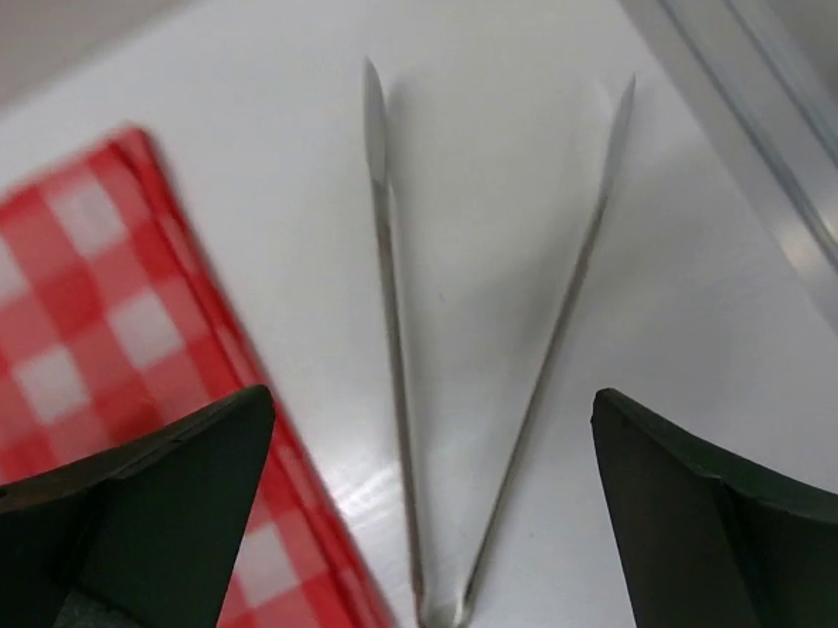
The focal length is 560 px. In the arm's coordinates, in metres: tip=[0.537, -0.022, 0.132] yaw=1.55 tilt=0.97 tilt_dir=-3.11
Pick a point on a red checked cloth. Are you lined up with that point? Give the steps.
Red checked cloth: pixel (111, 333)
Where the gripper would land, going straight down: (461, 394)
Error right in the picture ≈ -0.169 m
Error up in the picture ≈ 0.028 m
Picture right, in the arm's axes = (cos(yaw), sin(yaw)) = (cos(1.55), sin(1.55)) = (0.021, 1.000)
Picture up, in the arm's axes = (-sin(yaw), cos(yaw)) = (-1.000, 0.021)
Move = error right · picture right + error up · picture up = -0.169 · (0.021, 1.000) + 0.028 · (-1.000, 0.021) = (-0.032, -0.168) m
New position = tip + move = (0.537, -0.022) + (-0.032, -0.168) = (0.505, -0.190) m
Distance to move = √((-0.032)² + (-0.168)²) = 0.171 m
Lined up (within 0.02 m)? 0.171 ≥ 0.02, so no
